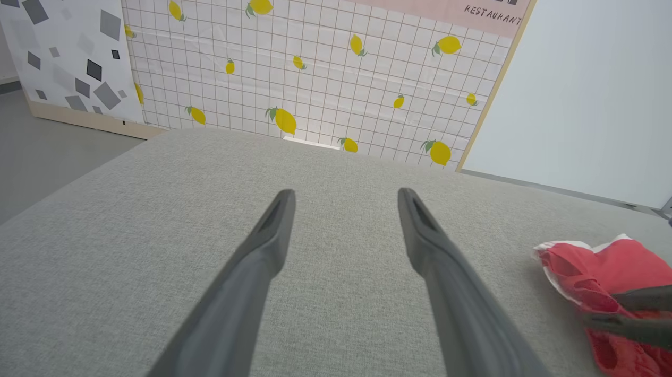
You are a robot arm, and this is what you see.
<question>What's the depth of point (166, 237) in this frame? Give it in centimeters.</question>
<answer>About 23.6 cm.</answer>
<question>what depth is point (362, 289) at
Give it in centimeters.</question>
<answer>About 22.3 cm.</answer>
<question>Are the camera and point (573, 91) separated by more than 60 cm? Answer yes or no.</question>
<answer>Yes.</answer>
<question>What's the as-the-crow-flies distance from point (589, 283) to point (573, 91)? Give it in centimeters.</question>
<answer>About 110.0 cm.</answer>
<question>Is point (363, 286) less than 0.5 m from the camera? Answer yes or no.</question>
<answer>Yes.</answer>
